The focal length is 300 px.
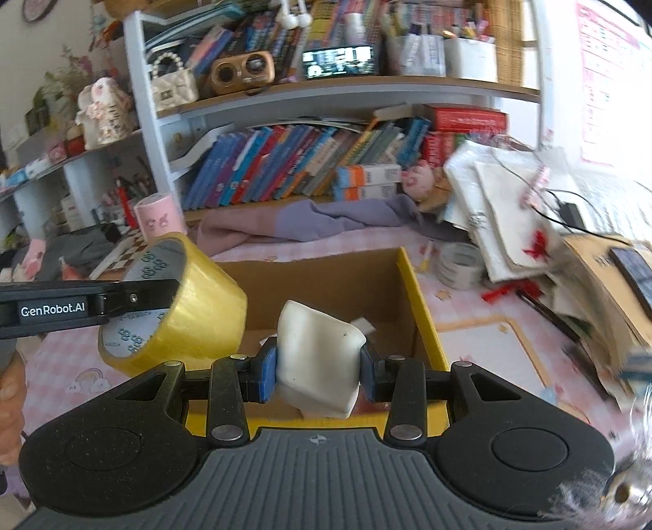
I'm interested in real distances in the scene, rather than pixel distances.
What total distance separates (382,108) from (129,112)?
654mm

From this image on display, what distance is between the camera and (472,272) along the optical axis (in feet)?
1.374

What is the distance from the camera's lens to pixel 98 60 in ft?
1.913

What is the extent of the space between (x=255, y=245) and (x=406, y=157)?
40.4cm

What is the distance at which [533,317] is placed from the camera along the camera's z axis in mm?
361

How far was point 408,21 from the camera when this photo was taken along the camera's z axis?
43.4 centimetres

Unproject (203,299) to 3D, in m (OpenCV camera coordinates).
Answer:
(-0.049, 0.012, 0.126)

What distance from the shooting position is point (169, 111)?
1.836ft

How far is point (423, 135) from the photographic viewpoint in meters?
0.639

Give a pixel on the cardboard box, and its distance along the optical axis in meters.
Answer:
(420, 302), 0.262 meters

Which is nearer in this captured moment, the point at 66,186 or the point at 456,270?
the point at 456,270

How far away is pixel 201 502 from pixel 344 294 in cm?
34.2

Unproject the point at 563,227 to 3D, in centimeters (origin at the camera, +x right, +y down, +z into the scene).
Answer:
(40.7, -7.4, 37.6)

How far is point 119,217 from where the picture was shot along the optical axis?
0.825 meters

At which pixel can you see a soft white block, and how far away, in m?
(320, 363), 0.116 m

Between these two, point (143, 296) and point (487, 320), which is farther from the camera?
point (487, 320)

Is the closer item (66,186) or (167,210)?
(167,210)

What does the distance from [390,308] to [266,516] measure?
359 mm

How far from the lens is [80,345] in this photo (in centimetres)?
41.3
